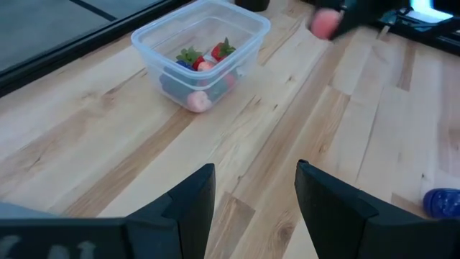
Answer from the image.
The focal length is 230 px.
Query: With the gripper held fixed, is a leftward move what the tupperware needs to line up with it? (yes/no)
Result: no
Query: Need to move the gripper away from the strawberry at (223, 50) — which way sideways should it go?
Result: right
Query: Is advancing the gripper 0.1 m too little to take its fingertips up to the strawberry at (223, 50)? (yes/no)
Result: yes
